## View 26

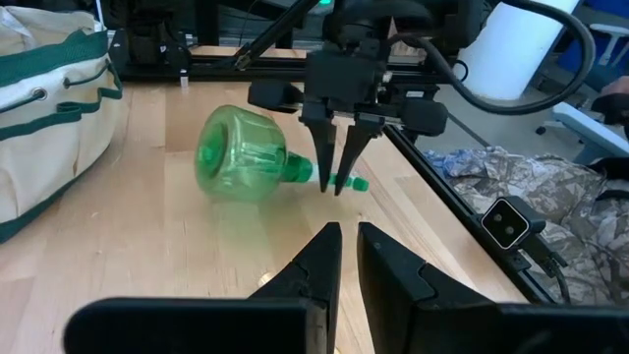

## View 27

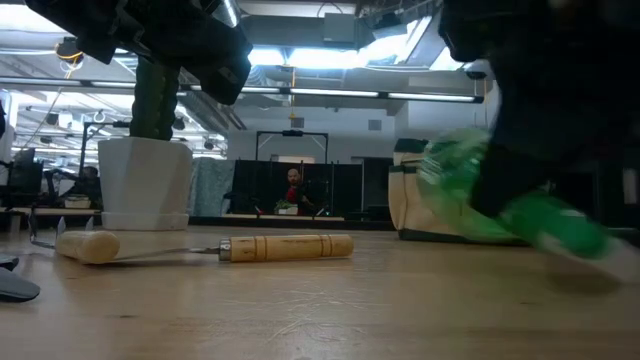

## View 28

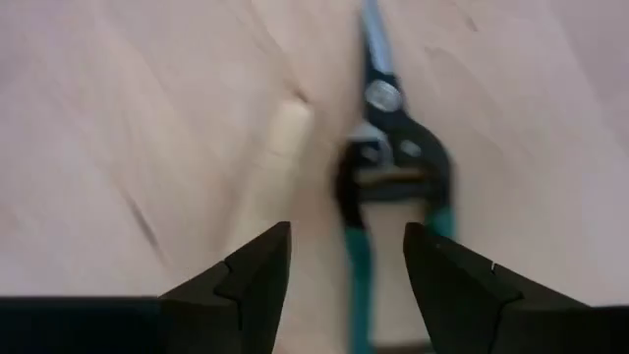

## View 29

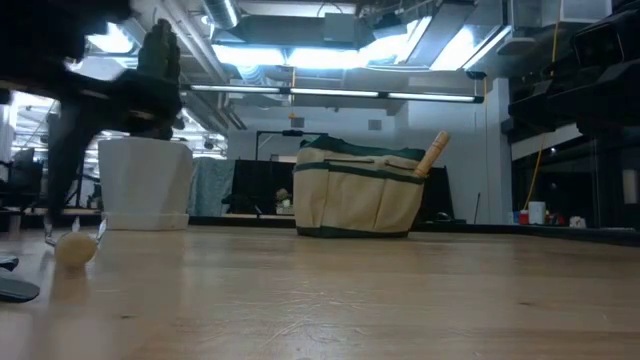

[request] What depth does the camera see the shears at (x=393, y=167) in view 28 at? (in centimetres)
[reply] roughly 12.6 centimetres
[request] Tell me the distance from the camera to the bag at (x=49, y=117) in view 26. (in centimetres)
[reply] roughly 25.5 centimetres
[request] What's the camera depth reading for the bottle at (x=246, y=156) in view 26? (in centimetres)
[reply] roughly 27.7 centimetres
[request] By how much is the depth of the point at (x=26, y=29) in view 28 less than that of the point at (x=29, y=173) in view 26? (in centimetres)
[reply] 13.4 centimetres
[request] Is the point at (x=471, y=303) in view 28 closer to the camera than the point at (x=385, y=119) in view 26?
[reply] yes
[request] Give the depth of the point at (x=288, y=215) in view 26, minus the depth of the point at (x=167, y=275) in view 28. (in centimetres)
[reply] 20.9 centimetres
